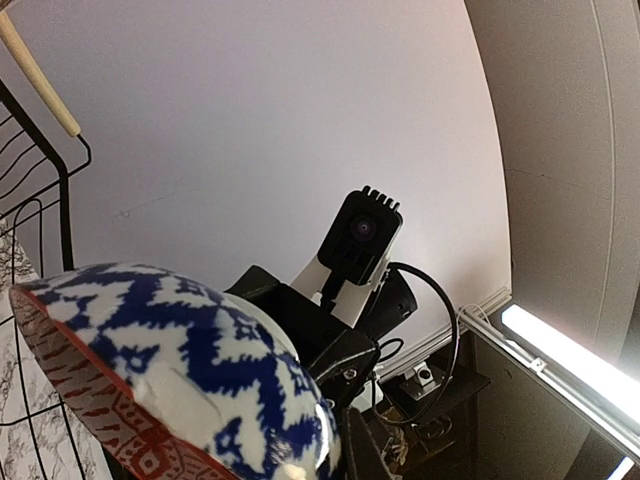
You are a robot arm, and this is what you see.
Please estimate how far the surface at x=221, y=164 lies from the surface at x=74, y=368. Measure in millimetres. ~457 mm
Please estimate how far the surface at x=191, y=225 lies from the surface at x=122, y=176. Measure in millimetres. ~141 mm
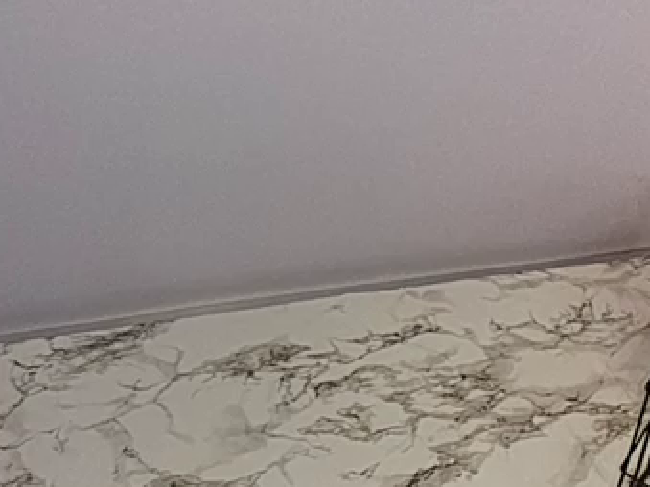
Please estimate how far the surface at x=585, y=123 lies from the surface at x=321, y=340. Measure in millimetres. ~379 mm
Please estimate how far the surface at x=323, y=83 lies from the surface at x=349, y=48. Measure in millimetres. ~39 mm
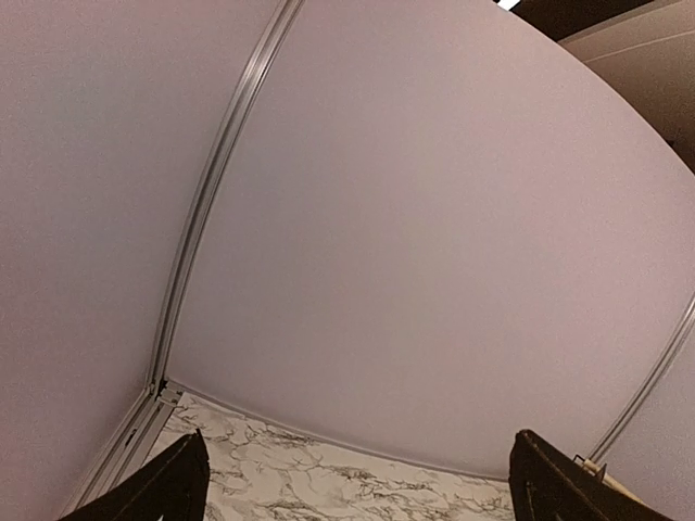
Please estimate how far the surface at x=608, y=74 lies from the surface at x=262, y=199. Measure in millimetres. ~2653 mm
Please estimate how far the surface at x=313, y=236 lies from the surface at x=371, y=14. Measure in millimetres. ~400 mm
